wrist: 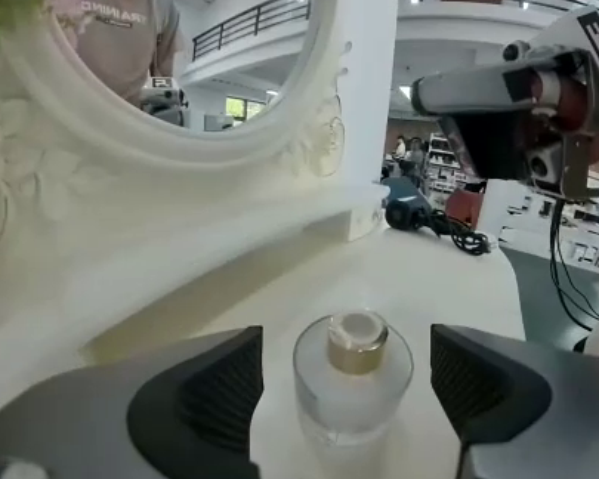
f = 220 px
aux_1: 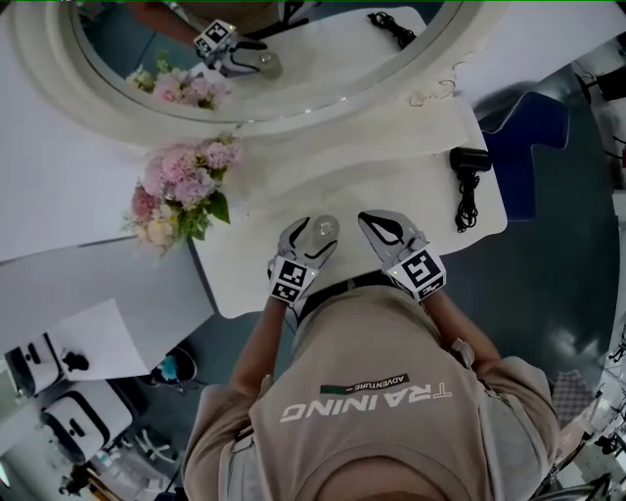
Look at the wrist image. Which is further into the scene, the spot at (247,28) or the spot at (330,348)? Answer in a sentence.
That's the spot at (247,28).
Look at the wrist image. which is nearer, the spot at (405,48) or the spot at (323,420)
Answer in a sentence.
Pretty sure it's the spot at (323,420).
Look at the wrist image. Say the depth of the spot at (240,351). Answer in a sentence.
I'd say 7.6 cm.
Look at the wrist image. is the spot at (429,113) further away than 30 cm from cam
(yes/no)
No
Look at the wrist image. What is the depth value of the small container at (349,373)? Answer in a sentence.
It's 10.3 cm away.
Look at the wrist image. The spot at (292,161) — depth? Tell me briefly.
Close to 39.1 cm.
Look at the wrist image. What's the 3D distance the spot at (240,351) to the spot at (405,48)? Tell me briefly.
roughly 361.6 cm
